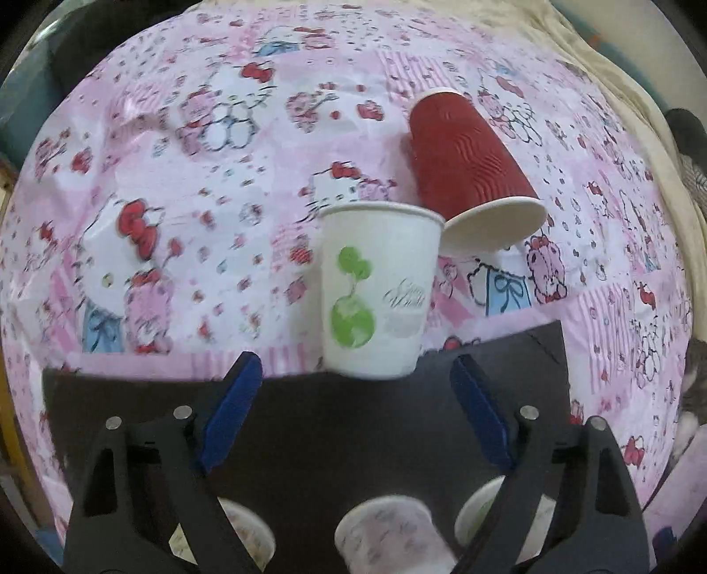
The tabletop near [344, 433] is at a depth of 15.3 centimetres.
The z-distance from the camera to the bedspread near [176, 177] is 18.4 centimetres.
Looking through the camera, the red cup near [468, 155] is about 15.2 centimetres away.
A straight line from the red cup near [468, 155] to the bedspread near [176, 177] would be 22.9 centimetres long.
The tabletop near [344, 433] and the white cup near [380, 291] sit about 9.7 centimetres from each other.
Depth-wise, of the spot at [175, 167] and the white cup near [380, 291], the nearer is the white cup near [380, 291].
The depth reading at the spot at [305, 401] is 15.6 centimetres.
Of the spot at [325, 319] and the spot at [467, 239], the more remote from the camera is the spot at [467, 239].
